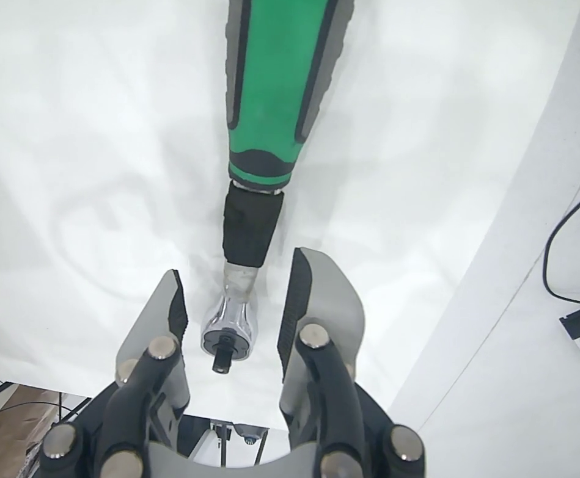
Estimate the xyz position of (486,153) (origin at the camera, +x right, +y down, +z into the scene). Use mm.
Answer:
(63, -27, 102)

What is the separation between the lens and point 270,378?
0.21 meters

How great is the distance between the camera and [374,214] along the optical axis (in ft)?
0.39

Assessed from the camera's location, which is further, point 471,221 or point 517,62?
point 471,221

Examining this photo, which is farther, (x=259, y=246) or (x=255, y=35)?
(x=259, y=246)

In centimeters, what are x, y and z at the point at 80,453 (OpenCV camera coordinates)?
(-4.7, 4.9, 5.7)

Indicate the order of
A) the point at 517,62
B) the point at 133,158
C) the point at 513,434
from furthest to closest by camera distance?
the point at 513,434, the point at 133,158, the point at 517,62

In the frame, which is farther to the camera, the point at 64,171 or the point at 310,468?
the point at 64,171

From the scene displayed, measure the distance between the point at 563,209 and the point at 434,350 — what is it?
0.61 metres

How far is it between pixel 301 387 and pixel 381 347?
0.11 meters

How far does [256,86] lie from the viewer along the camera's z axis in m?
0.07

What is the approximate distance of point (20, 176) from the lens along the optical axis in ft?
0.39

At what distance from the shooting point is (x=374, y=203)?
0.381 ft

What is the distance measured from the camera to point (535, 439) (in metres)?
1.49

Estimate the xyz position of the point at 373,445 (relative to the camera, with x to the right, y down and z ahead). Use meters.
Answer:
(0.020, 0.050, 0.070)

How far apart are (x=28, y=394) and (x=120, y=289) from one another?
0.97 meters

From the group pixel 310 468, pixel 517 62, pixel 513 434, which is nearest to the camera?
pixel 310 468

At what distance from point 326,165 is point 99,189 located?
9.8 centimetres

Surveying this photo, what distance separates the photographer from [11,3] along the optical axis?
7.8 centimetres

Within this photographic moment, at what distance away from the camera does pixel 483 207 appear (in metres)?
0.11

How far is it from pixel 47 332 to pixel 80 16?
0.24 metres

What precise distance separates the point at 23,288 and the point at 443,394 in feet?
5.01

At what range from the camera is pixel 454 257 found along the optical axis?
0.423ft
